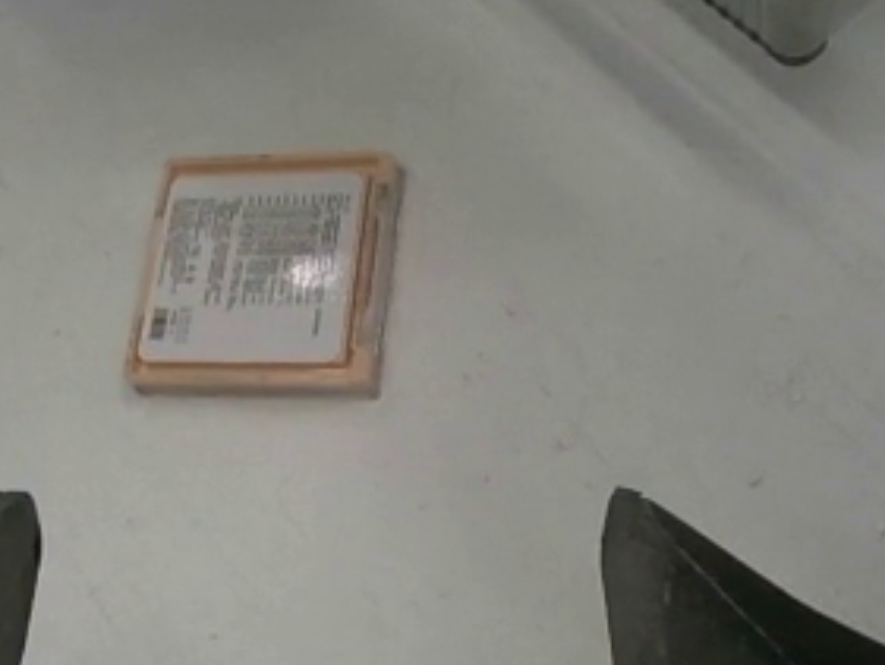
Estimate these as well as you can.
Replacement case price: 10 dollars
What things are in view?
A flat square case with a printed white label, two dark gripper fingers, and part of a greyish object at the top right, on a pale surface.
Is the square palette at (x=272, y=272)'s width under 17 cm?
yes
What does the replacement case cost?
10 dollars
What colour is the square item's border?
It is a peachy orange-pink.
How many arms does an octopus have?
An octopus has eight arms.
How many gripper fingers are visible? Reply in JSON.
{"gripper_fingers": 2}
